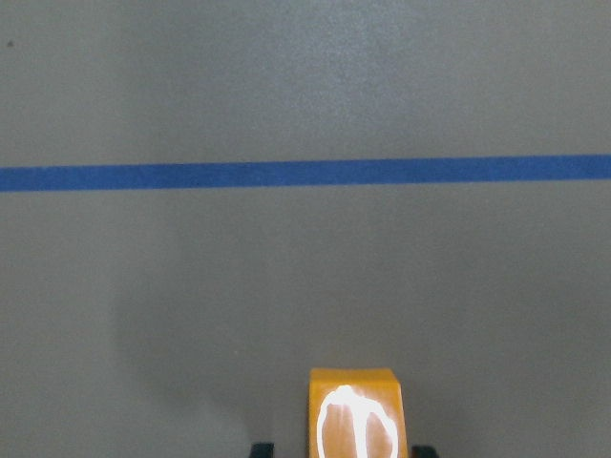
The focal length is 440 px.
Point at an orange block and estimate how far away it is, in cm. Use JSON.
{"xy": [357, 422], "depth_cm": 14.1}
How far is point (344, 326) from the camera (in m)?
0.170
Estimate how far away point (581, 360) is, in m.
0.167
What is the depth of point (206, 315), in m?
0.172
